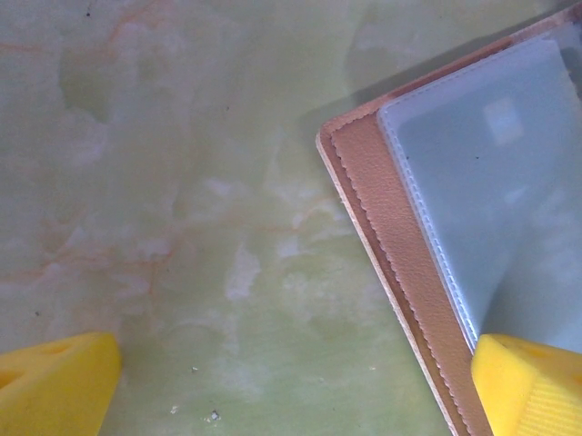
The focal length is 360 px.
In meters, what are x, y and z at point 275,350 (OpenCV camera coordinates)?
(-0.004, 0.036, 0.098)

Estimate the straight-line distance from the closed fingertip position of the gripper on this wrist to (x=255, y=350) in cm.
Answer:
1.3

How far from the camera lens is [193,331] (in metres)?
0.10

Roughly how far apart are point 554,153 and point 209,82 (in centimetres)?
9.6

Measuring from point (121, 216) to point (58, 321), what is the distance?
3.3 centimetres

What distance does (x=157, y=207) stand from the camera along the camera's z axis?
3.75 inches

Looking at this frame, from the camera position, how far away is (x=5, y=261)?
0.09 metres

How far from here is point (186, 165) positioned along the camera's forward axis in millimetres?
95

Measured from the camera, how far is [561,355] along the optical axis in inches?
2.94

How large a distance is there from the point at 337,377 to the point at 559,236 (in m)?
0.07

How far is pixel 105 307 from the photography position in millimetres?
95

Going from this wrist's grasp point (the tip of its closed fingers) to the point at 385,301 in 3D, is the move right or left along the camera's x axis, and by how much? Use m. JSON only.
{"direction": "right", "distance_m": 0.025}

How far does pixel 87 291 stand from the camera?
3.73 inches

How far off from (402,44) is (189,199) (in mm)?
72

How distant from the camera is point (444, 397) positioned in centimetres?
10.0

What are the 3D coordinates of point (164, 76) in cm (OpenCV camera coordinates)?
(-3.4, -3.8, 9.5)

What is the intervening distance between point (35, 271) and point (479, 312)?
0.397ft

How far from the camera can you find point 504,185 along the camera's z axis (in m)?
0.10

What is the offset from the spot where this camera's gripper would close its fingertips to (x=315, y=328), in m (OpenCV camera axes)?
(0.006, 0.001, 0.003)

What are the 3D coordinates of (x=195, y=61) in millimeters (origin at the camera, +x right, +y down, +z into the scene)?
(-26, -42, 95)

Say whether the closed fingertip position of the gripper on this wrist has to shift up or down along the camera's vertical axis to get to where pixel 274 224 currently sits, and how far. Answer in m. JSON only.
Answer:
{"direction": "up", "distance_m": 0.028}

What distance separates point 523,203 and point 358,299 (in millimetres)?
52
